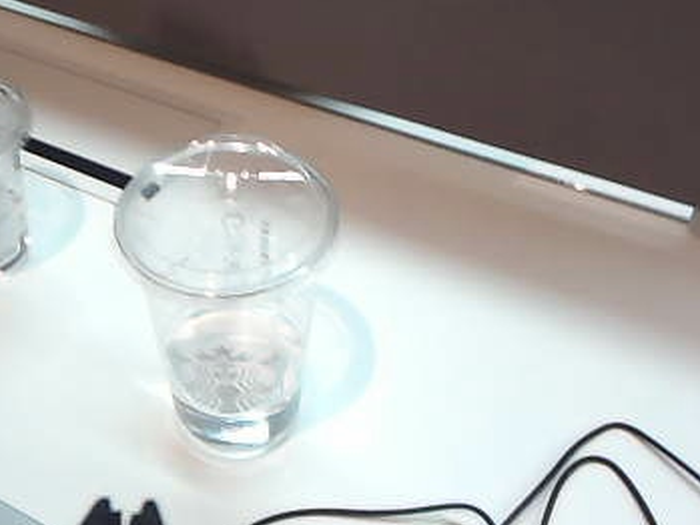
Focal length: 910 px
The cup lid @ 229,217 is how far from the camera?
approx. 38 cm
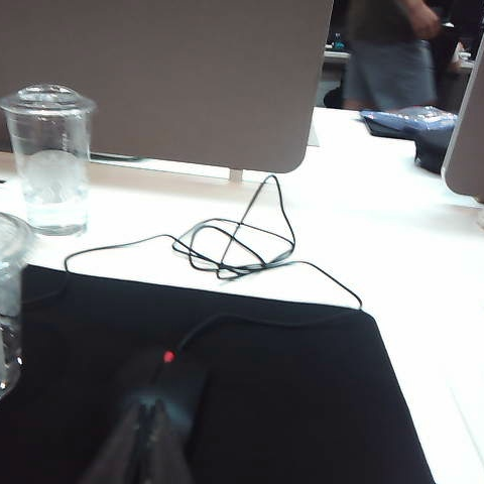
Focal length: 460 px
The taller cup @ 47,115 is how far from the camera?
approx. 44 cm
